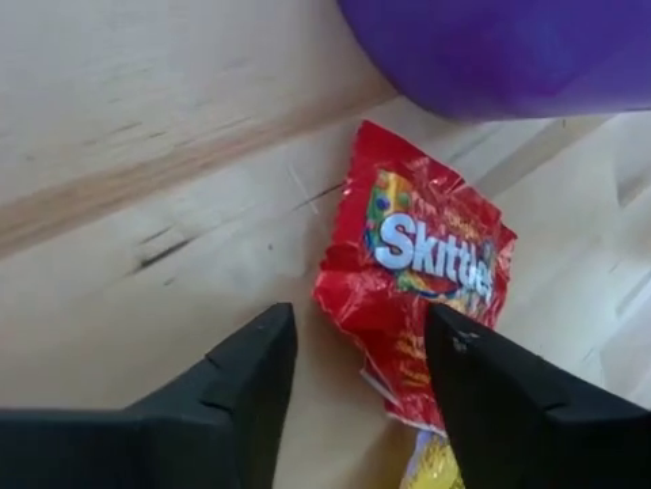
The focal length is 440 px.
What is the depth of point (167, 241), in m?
0.09
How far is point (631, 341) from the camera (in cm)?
21.7
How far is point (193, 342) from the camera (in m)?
0.10
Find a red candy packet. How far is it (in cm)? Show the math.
Pixel: (421, 249)
Edge pixels: (381, 393), (445, 167)
Size in the image = sqrt((445 - 381)^2 + (393 - 167)^2) = 235 px
True size ≈ 6.4 cm
Distance = focal length * true size / size in the image = 440 * 6.4 / 235 = 12.0 cm
